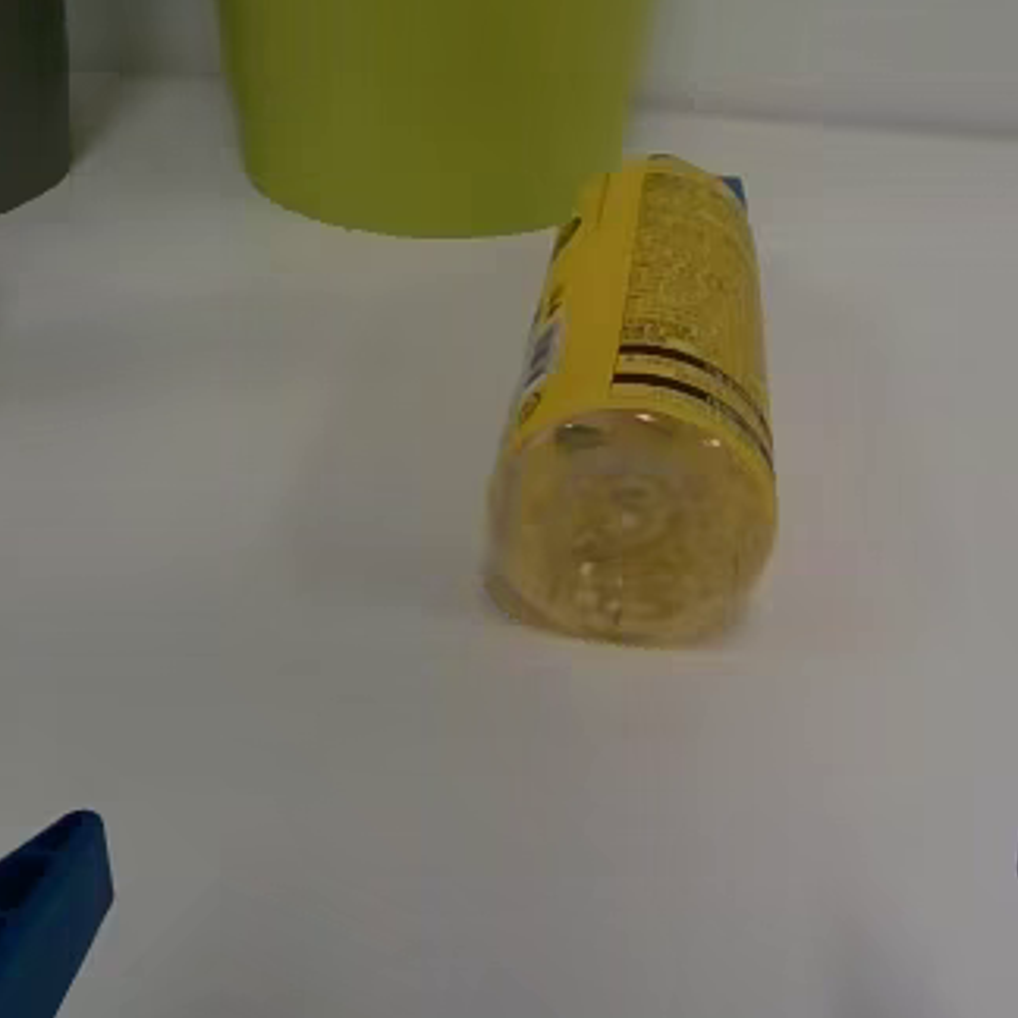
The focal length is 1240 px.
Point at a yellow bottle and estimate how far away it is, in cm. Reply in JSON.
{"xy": [636, 416], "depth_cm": 24.8}
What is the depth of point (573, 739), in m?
0.261
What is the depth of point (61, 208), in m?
0.463
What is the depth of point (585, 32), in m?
0.442
